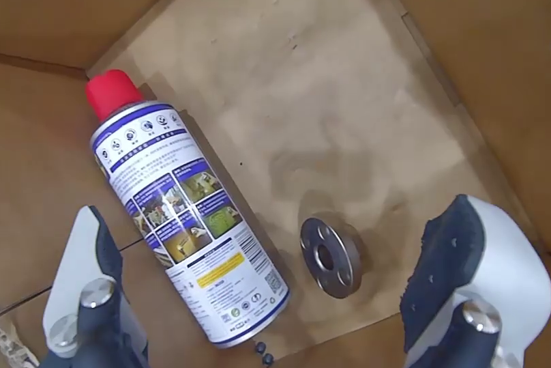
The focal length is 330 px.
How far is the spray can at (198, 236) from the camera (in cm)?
21.2
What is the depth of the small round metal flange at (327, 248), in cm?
20.6
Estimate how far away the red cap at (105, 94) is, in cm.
21.8
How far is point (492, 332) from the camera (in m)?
0.07
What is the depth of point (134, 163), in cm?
19.4
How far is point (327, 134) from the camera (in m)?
0.23
